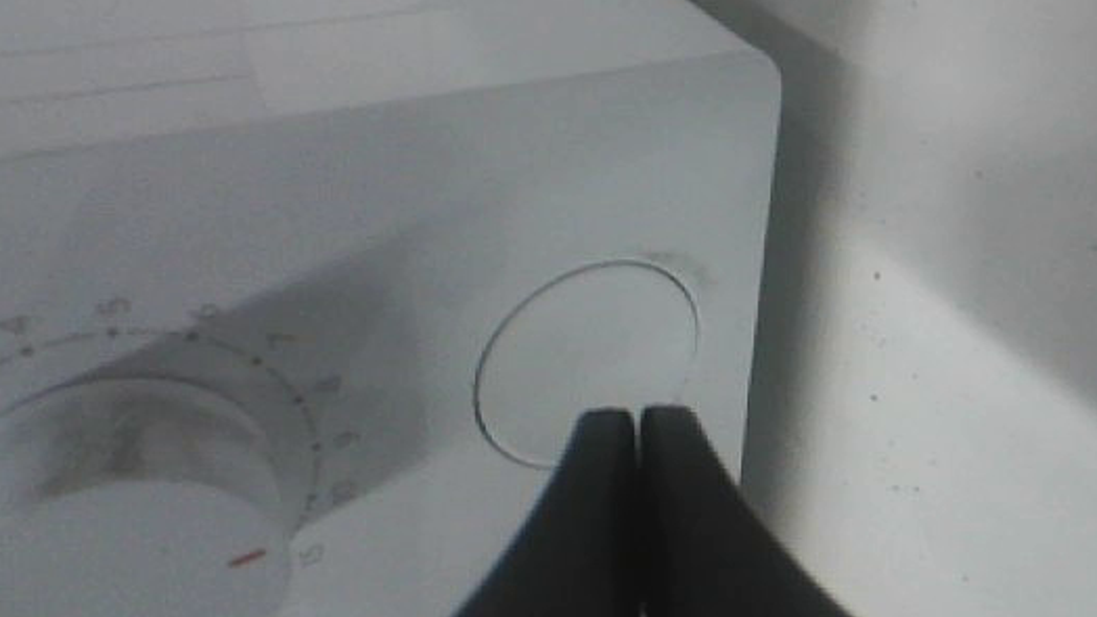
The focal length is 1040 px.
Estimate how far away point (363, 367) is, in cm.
13.0
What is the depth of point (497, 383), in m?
0.14
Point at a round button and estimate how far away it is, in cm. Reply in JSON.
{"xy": [587, 356], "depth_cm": 14.6}
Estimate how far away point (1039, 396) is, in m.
0.13
